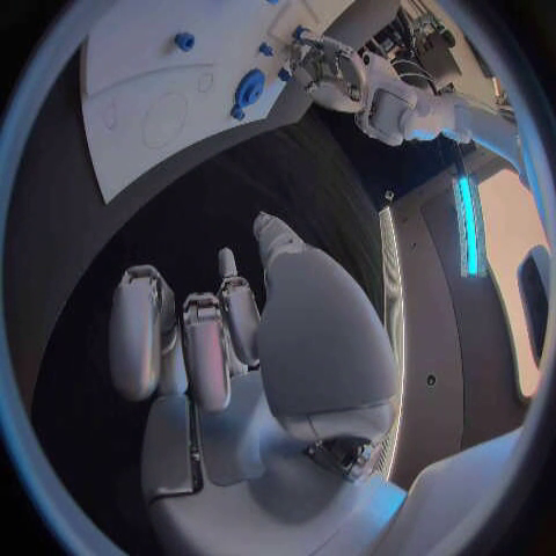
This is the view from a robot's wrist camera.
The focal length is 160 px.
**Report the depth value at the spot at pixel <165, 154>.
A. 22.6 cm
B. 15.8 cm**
B. 15.8 cm

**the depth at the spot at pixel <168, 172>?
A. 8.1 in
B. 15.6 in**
A. 8.1 in

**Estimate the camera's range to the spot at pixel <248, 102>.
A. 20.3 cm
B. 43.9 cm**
A. 20.3 cm

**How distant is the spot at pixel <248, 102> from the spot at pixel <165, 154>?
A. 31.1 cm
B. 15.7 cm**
B. 15.7 cm

